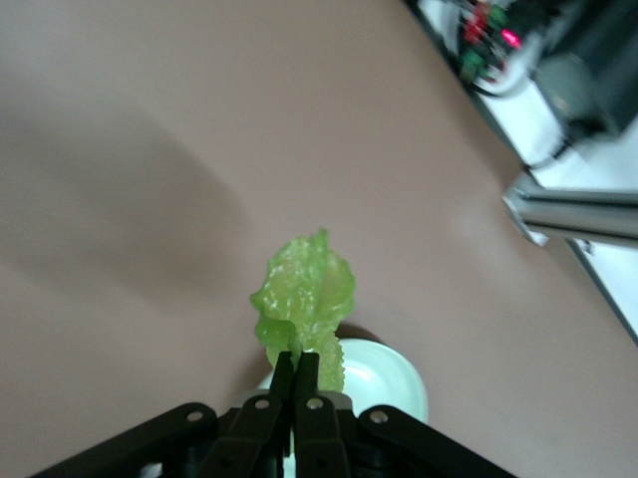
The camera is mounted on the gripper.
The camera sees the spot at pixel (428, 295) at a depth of 42.2 centimetres.
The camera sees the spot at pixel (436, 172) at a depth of 40.1 centimetres.
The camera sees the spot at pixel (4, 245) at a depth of 28.8 centimetres.
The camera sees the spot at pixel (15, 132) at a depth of 27.9 centimetres.
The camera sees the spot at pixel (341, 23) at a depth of 34.4 centimetres.
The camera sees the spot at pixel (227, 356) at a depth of 35.9 centimetres.
